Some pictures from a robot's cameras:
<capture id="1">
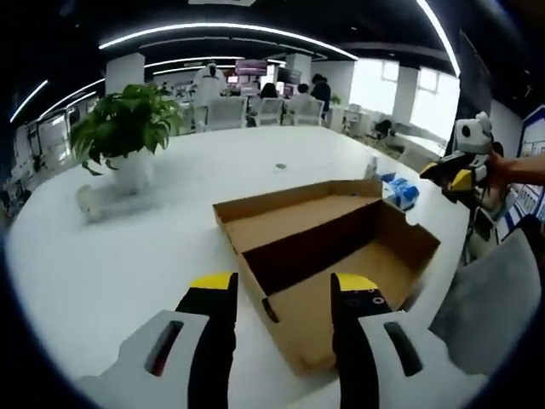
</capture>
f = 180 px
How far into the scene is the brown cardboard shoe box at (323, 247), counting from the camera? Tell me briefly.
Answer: Its depth is about 28 centimeters.
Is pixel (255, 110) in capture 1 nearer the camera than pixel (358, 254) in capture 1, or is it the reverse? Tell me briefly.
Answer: Pixel (358, 254) in capture 1 is the nearer one.
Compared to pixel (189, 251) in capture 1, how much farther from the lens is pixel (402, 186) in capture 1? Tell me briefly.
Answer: Around 16 centimeters deeper.
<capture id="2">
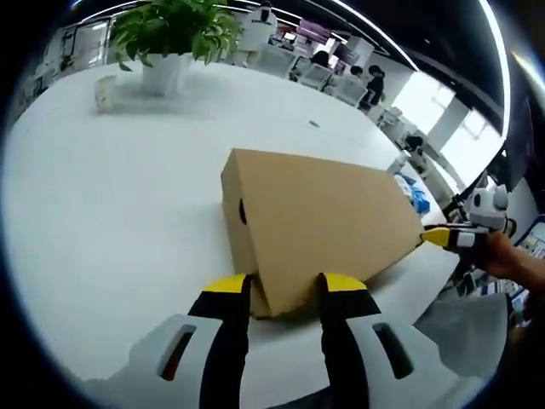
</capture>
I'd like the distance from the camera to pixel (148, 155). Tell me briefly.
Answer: It's roughly 23 centimeters from the lens.
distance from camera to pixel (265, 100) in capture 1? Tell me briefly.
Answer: Depth: 255 centimeters.
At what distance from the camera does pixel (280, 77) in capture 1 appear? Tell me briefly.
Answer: It's roughly 324 centimeters from the lens.
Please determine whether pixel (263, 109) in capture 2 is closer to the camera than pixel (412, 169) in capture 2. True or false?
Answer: True.
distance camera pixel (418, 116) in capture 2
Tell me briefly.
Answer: 352 centimeters.
